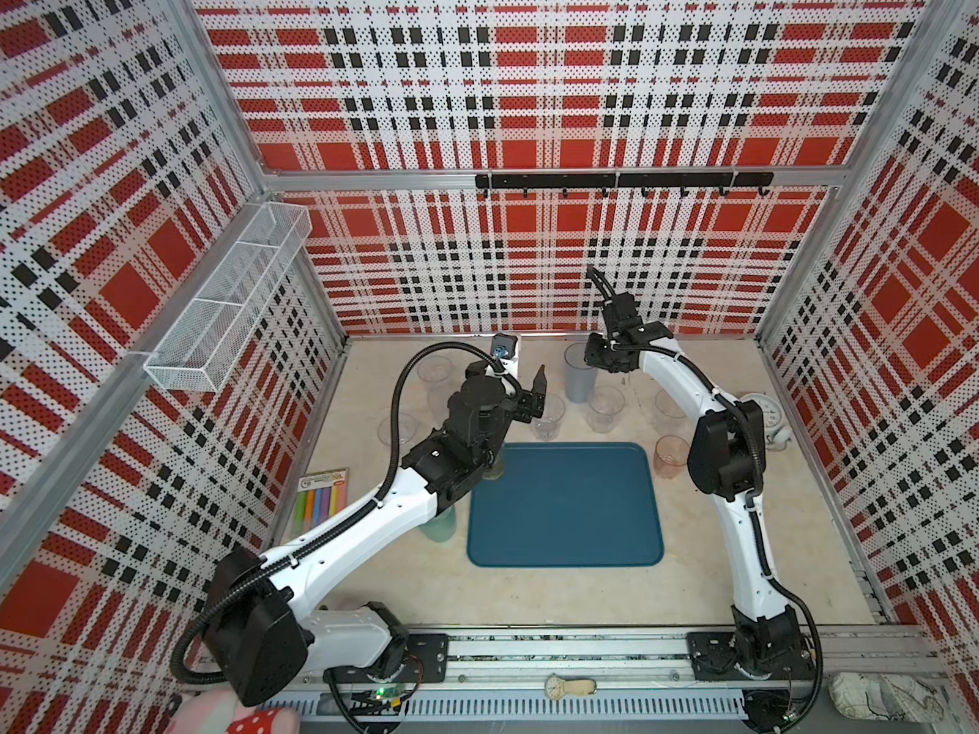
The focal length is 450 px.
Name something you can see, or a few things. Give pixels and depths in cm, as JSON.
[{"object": "black hook rail", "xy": [721, 180], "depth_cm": 90.3}]
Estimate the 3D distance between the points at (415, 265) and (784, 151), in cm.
83.5
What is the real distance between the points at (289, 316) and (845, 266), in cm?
124.3
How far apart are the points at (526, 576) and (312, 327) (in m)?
0.81
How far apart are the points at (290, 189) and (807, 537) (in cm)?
128.4
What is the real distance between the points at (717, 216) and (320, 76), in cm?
83.4
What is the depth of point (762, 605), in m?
0.65
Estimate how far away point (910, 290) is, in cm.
79.3
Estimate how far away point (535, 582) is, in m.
0.84
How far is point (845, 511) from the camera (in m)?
0.96
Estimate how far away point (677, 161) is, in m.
0.90
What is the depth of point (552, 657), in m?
0.76
